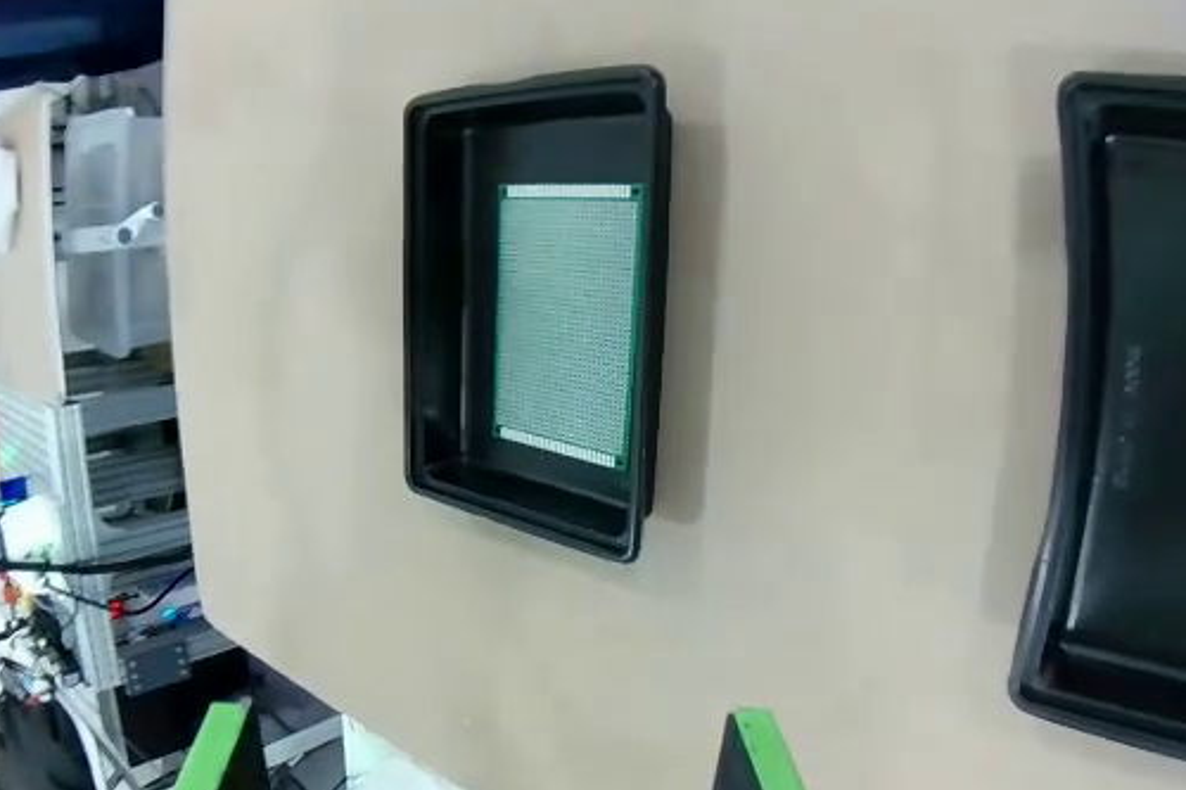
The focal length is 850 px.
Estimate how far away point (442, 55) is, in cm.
38.2
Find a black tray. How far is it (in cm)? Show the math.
Position in the image: (534, 176)
Edges: (538, 79), (538, 532)
Apparent size = 532 - 79 = 453 px
Physical size ≈ 19.0 cm
Distance = focal length · physical size / apparent size = 850 · 19.0 / 453 = 35.7 cm
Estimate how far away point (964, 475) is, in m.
0.253
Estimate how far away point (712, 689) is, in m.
0.345
